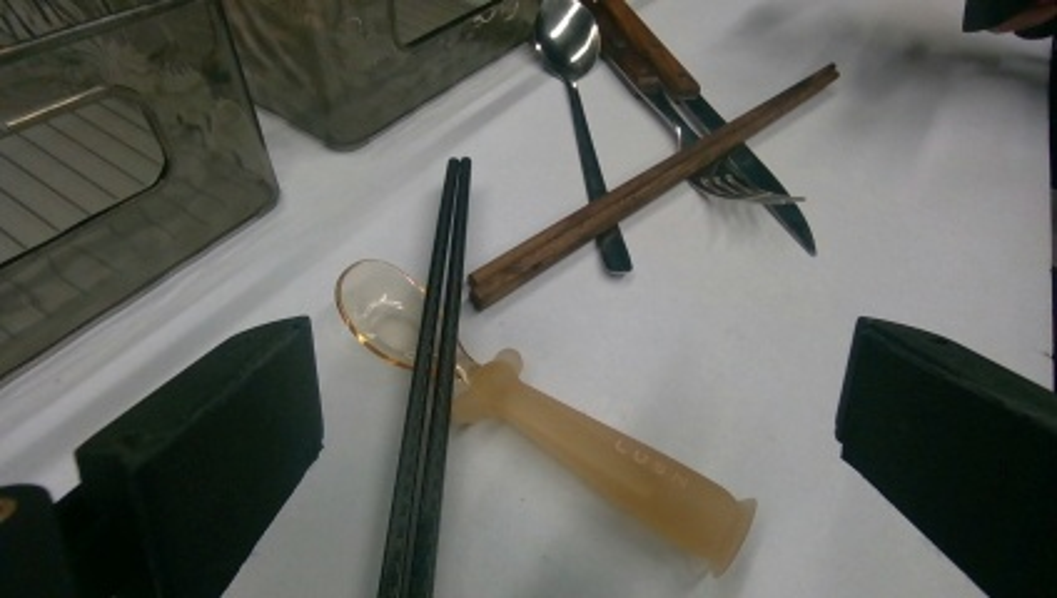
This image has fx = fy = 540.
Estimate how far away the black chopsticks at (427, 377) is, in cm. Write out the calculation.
Real size ≈ 1.2 cm
Endpoints: (411, 375), (453, 381)
Size in pixels = √((453 - 411)² + (381 - 375)²) = 42 px
Depth = focal length × real size / size in pixels = 540 × 1.2 / 42 = 15.4 cm
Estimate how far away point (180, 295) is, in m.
0.17
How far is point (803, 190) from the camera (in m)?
0.24
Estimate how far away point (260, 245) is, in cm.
18.8
